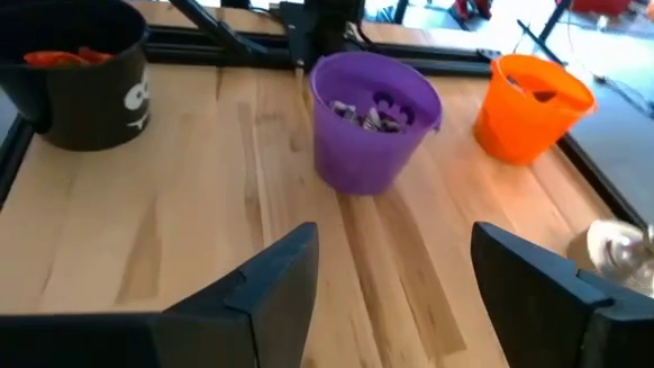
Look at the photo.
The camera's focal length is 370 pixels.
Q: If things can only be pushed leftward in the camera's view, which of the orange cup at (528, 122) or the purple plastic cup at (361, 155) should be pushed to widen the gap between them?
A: the purple plastic cup
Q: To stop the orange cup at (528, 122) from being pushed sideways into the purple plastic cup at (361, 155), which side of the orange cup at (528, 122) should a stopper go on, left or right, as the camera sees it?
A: left
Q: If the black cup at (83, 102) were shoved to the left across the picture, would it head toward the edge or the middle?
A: the edge
